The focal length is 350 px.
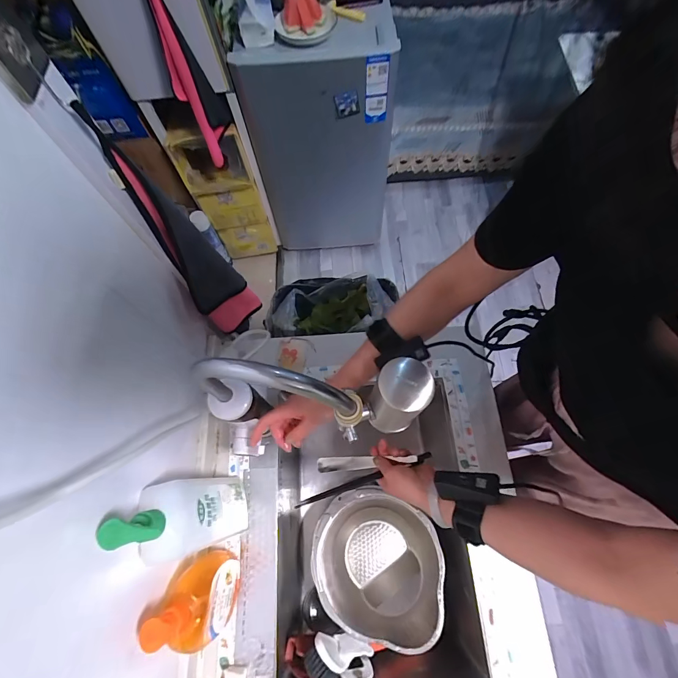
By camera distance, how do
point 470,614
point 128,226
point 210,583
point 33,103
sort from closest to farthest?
point 33,103
point 128,226
point 210,583
point 470,614

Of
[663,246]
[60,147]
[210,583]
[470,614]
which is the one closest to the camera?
[60,147]

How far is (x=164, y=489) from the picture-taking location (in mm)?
431

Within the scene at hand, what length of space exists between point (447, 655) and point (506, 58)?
2.10 metres

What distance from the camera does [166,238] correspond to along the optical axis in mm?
490

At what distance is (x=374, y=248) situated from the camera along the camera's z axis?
166.6cm

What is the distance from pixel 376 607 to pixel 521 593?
0.28m

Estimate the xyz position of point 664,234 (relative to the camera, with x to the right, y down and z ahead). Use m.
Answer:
(0.345, -0.111, 0.369)

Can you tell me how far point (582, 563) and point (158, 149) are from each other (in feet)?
4.50

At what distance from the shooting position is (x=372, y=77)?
1.00 m

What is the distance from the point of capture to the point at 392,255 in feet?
5.38

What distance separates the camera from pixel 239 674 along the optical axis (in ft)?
1.64

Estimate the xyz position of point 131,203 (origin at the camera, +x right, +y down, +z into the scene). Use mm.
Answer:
(-254, -166, 425)

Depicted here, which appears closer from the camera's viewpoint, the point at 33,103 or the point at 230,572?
the point at 33,103

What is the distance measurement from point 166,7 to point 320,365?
83.7 cm

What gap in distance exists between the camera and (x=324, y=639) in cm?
54.5

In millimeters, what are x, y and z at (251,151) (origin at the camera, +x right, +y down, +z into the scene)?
(-291, -625, 1159)

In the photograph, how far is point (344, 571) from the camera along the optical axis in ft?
2.21

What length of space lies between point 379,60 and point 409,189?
959 millimetres

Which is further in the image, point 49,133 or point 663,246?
point 663,246

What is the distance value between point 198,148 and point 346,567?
121.7 cm

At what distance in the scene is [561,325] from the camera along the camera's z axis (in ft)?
1.44

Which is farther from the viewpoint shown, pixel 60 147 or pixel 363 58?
pixel 363 58
